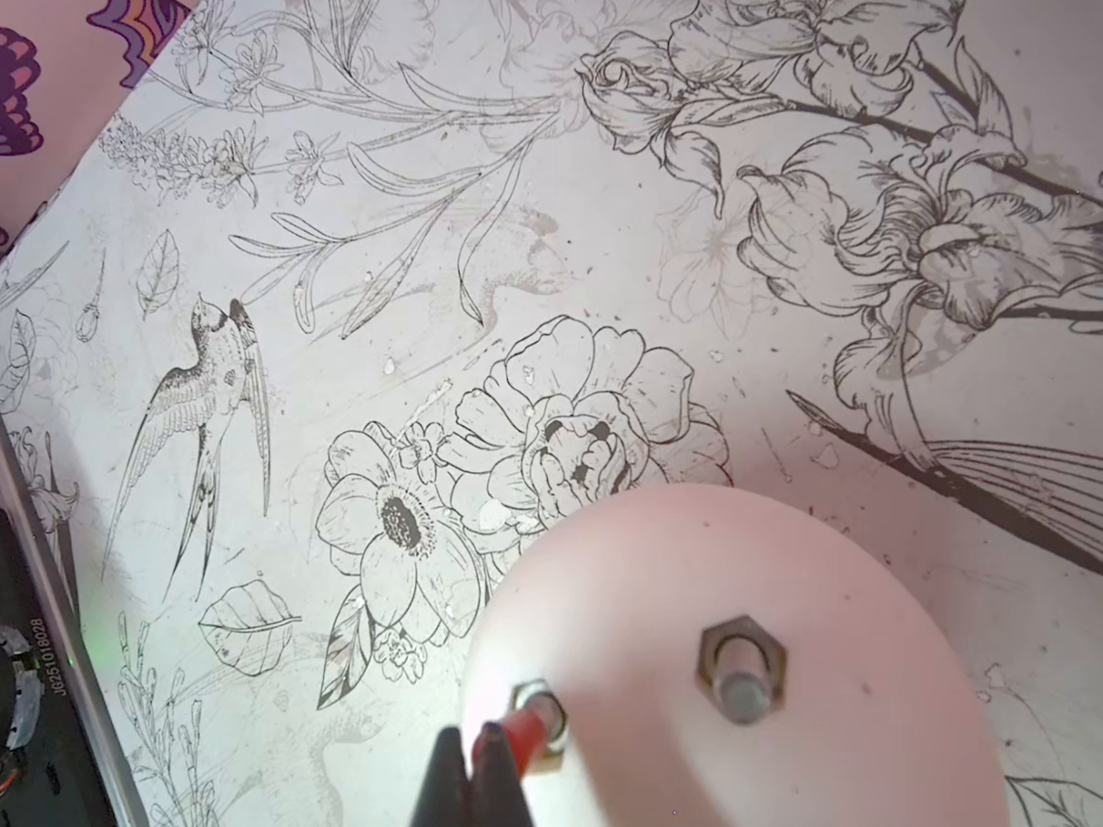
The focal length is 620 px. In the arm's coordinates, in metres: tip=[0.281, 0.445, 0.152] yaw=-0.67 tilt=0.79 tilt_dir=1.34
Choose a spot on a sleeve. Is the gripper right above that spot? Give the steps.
Sleeve: pixel (525, 727)
Going straight down, the gripper lands at: (519, 729)
Gap right in the image ≈ 0.002 m
Gap up in the image ≈ 0.001 m
Image right, in the arm's axes = (cos(yaw), sin(yaw)) = (cos(-0.67), sin(-0.67)) = (0.784, -0.621)
Image up, in the arm's axes = (-sin(yaw), cos(yaw)) = (0.621, 0.784)
Move = gap right × image right + gap up × image up = 0.002 × (0.784, -0.621) + 0.001 × (0.621, 0.784) = (0.002, 0.000) m
Goal = tip + move = (0.281, 0.445) + (0.002, 0.000) = (0.283, 0.445) m
Distance to move = √(0.002² + 0.000²) = 0.002 m
Lined up (within 0.02 m)? 0.002 < 0.02, so yes
